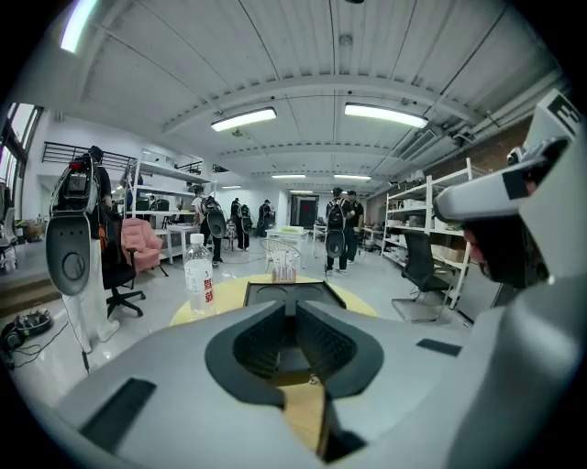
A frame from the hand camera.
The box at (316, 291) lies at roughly 0.38 metres from the camera.
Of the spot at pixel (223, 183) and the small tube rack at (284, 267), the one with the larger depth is the spot at pixel (223, 183).
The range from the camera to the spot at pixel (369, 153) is 2.80 metres.
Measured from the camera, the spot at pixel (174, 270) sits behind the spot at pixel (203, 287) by 1.60 metres.
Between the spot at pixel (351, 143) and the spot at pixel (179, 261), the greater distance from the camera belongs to the spot at pixel (351, 143).
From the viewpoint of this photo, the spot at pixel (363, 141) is 2.61 metres away.
